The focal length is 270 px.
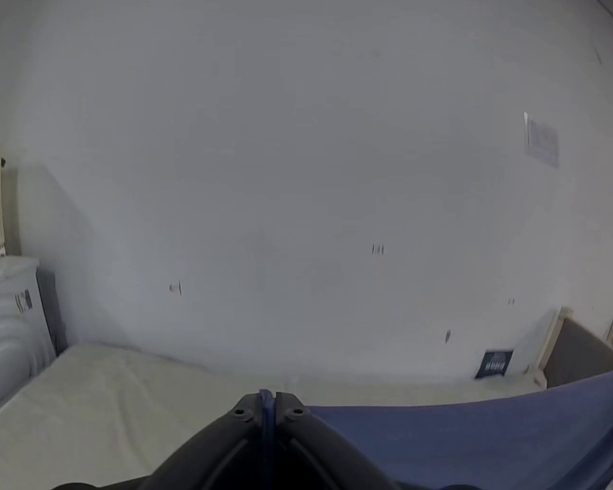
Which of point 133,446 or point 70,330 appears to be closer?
point 133,446

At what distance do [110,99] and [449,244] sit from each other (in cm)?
126.7

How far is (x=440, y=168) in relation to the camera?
2.594 ft

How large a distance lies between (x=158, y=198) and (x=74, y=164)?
0.43 metres

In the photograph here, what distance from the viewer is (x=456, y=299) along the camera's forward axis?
866 millimetres

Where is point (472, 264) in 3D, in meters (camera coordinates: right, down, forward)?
(0.581, 0.052, 0.847)

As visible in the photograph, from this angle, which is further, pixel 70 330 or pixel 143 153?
pixel 70 330

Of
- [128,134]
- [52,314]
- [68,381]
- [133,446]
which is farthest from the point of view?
[52,314]

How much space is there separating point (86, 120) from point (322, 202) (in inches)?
36.10

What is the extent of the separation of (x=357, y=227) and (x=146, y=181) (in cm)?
69.0

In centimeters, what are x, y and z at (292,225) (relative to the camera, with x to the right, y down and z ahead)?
(-4.0, -5.9, 81.1)

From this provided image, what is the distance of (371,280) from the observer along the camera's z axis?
84.5cm

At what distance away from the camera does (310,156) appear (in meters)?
0.78

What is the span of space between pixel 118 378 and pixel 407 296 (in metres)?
0.98

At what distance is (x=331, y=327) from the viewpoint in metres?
0.87

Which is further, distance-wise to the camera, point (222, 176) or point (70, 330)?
point (70, 330)

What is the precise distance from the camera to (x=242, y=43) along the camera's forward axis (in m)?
0.70

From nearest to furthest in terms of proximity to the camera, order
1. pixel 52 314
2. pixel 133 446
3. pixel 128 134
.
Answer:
pixel 133 446
pixel 128 134
pixel 52 314

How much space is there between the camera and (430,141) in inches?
30.54

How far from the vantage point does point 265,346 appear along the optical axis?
0.88 metres

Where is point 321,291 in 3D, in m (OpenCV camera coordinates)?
(0.049, 0.146, 0.847)

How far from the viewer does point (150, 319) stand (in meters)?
0.85

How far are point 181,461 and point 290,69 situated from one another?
90.3 cm
